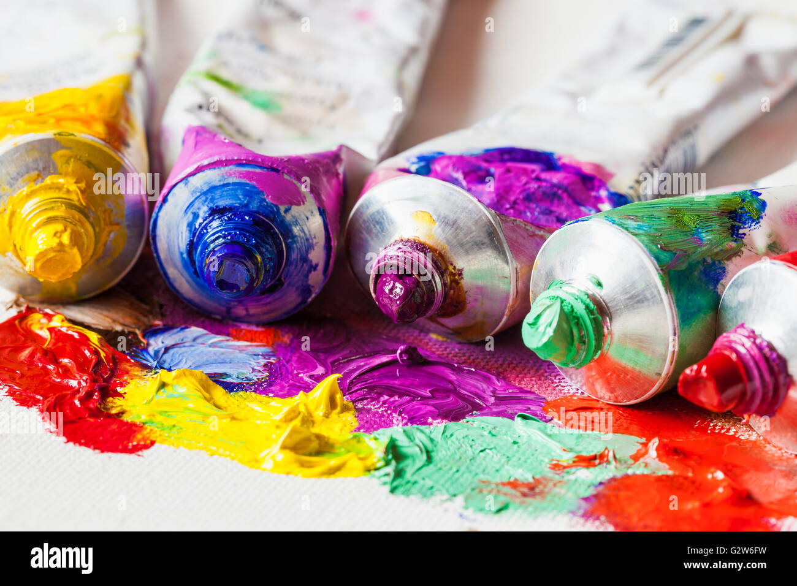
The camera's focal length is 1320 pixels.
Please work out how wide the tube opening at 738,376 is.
1.2 cm
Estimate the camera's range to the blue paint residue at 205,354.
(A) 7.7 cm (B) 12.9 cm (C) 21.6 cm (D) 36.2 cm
(C) 21.6 cm
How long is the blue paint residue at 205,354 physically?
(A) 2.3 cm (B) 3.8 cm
(A) 2.3 cm
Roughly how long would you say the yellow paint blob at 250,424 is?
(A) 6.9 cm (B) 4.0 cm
(B) 4.0 cm
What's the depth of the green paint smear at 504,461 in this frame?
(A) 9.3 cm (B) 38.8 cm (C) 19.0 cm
(C) 19.0 cm
